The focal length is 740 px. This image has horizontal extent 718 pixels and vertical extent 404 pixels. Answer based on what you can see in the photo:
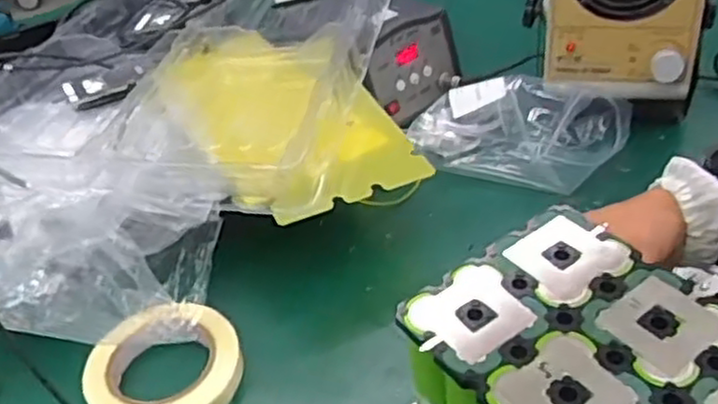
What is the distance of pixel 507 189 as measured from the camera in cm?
70.7

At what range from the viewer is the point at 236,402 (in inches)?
21.85

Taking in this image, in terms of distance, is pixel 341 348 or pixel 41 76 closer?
pixel 341 348

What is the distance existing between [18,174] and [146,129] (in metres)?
0.114

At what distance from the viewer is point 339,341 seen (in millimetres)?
592

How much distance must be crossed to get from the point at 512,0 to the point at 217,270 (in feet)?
2.094

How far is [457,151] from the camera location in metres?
0.743

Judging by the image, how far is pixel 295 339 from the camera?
0.596 m

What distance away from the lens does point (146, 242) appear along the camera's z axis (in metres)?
0.569

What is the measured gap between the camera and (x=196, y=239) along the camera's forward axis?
0.590 metres

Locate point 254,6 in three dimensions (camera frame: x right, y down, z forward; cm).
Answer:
(-12.1, -22.8, 85.8)

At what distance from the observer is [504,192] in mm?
707

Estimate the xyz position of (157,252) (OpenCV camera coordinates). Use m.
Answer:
(-0.156, 0.039, 0.570)

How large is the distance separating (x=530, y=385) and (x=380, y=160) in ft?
0.946

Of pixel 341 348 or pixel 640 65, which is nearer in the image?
pixel 341 348

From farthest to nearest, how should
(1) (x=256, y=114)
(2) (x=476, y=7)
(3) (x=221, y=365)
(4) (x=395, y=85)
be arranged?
1. (2) (x=476, y=7)
2. (4) (x=395, y=85)
3. (1) (x=256, y=114)
4. (3) (x=221, y=365)

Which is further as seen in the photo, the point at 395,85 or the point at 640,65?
the point at 395,85

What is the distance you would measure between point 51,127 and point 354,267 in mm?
314

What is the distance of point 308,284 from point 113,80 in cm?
28.0

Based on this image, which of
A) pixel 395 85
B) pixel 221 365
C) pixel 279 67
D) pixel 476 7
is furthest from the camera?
pixel 476 7

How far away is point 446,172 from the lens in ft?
2.385

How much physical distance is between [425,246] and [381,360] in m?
0.130

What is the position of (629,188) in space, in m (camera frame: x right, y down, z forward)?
(0.254, -0.013, 0.691)
